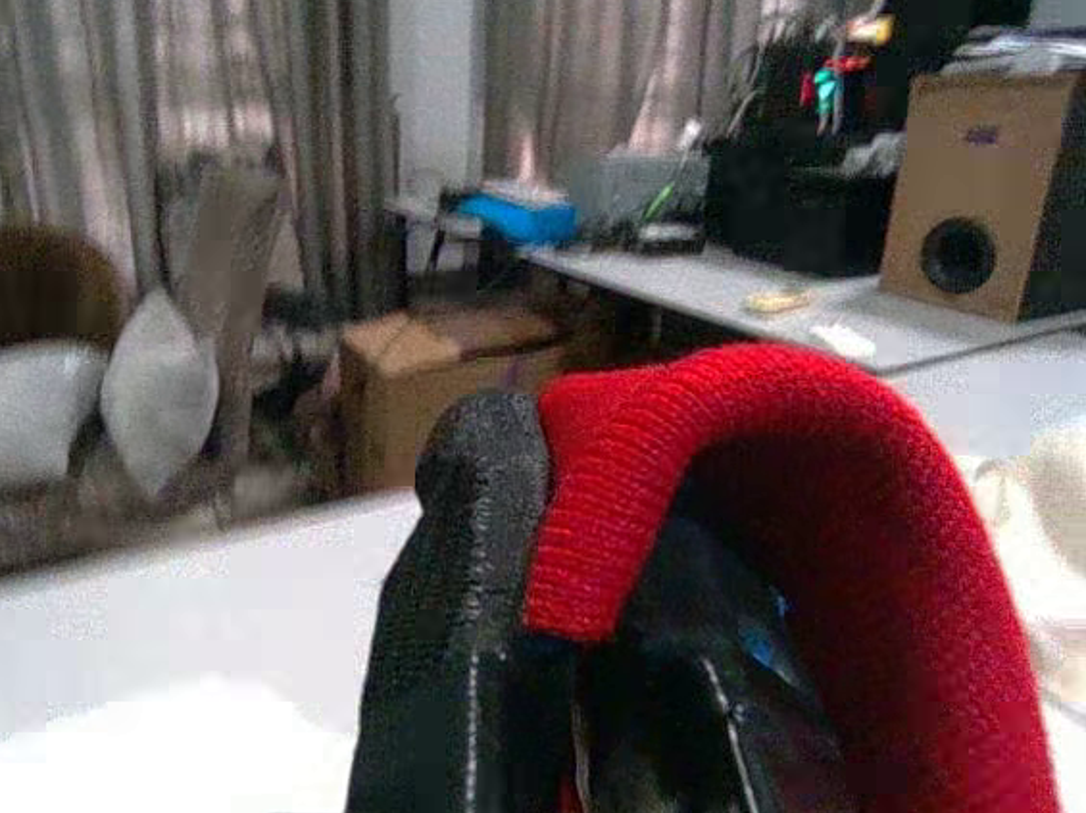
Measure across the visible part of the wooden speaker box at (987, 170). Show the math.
Real size ≈ 31.8 cm
Opposite edges: (987, 75), (987, 314)
Size in pixels = 314 − 75 = 239 px
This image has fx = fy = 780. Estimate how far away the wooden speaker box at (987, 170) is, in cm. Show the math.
Depth = focal length × real size ÷ size in pixels = 780 × 31.8 ÷ 239 = 103.8 cm
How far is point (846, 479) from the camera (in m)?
0.068
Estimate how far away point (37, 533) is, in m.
1.054
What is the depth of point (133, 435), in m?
1.133
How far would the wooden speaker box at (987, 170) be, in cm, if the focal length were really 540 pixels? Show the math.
Depth = focal length × real size ÷ size in pixels = 540 × 31.8 ÷ 239 = 71.8 cm
